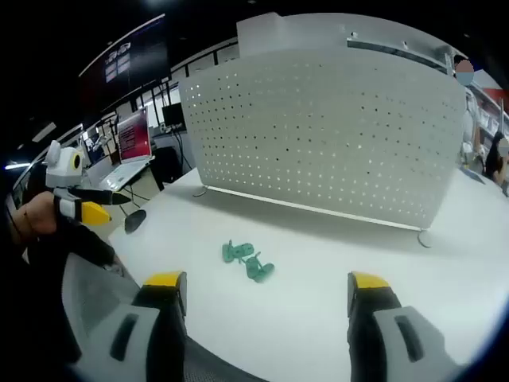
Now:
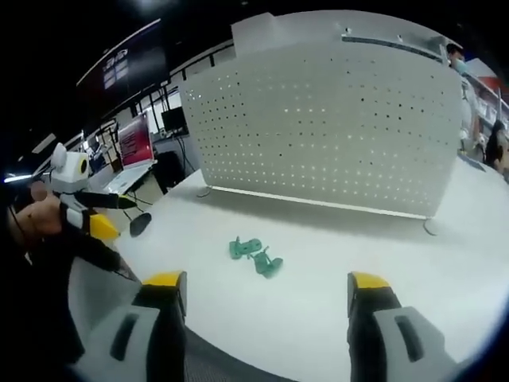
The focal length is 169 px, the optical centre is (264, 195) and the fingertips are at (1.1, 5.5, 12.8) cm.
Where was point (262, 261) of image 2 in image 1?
[254, 266]
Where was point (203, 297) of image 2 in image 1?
[197, 298]
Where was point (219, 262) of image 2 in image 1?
[213, 264]
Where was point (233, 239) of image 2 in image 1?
[226, 242]
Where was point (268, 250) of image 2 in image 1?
[260, 255]
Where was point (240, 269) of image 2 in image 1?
[232, 273]
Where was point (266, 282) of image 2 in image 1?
[258, 286]
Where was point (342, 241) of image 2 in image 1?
[334, 249]
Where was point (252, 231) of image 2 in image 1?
[245, 234]
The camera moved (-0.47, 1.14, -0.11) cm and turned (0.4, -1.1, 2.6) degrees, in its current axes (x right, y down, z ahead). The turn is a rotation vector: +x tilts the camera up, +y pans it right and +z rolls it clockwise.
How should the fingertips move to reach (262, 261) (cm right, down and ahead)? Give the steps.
In image 1: (254, 266)
Lens distortion: small
Without the rotation = (254, 266) rotated by (-0.4, 1.1, -2.6) degrees = (260, 268)
Disparity in y = 268 - 261 = 7 px, too small to triangulate
Depth ≈ 29.1 cm
Right of the camera ≈ -0.3 cm
Down from the camera ≈ 12.0 cm
Offset = (right, down, depth) - fingertips = (-0.3, 12.0, 29.1) - (1.1, 5.5, 12.8) = (-1.4, 6.5, 16.3) cm
Between the fingers? no
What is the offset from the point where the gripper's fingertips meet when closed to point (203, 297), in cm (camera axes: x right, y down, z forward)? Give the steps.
In image 1: (197, 298)
Lens distortion: too large to triangulate
Depth ≈ 24.6 cm
Right of the camera ≈ -10.7 cm
Down from the camera ≈ 18.0 cm
Offset = (right, down, depth) - fingertips = (-10.7, 18.0, 24.6) - (1.1, 5.5, 12.8) = (-11.8, 12.5, 11.8) cm
Between the fingers? no
